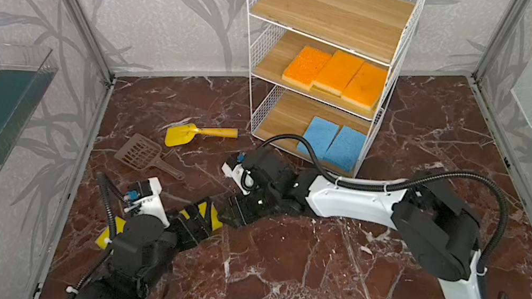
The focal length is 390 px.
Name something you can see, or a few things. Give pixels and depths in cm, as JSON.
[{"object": "brown slotted litter scoop", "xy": [139, 151], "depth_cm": 105.4}, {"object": "yellow plastic scoop", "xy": [180, 134], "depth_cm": 107.7}]
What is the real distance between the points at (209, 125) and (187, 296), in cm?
45.6
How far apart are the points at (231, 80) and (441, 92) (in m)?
0.649
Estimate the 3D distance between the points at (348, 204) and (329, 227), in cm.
34.1
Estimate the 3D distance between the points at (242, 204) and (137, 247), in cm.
28.6
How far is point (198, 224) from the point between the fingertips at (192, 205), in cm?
9.8
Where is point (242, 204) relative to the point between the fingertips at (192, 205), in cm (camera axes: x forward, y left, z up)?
2.5, -9.5, -0.5
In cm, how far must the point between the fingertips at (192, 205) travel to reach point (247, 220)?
11.3
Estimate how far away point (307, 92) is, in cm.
86.0
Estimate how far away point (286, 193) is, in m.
0.693
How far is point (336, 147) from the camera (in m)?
1.032
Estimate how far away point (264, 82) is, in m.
0.899
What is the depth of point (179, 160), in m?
1.041
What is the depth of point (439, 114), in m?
1.146
